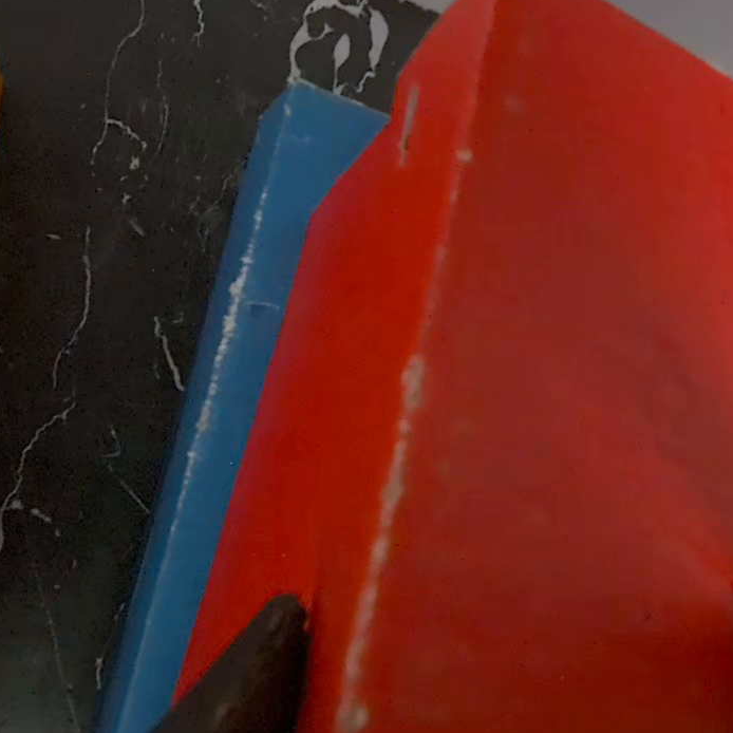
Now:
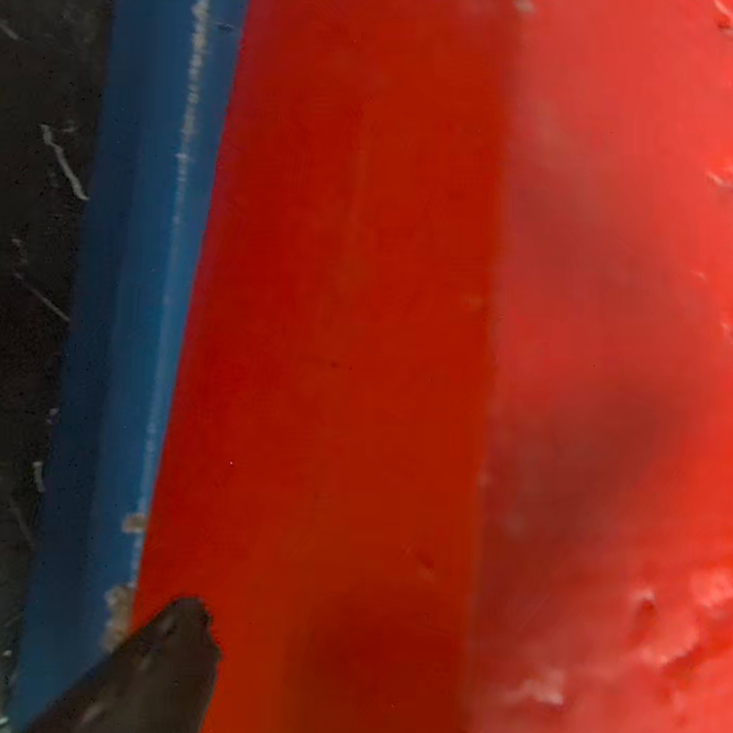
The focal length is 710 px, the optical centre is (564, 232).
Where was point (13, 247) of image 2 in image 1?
[109, 440]
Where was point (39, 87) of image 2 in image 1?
[157, 280]
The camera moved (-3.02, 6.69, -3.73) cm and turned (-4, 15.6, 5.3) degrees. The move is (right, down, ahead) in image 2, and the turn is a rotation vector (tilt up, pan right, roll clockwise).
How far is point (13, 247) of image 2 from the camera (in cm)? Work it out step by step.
Match in image 1: (109, 440)
Lens distortion: small, but non-square pixels can throw off triangulation
Depth ≈ 24.6 cm
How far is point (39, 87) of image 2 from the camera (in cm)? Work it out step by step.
Match in image 1: (157, 280)
Lens distortion: small, but non-square pixels can throw off triangulation
Depth ≈ 25.8 cm
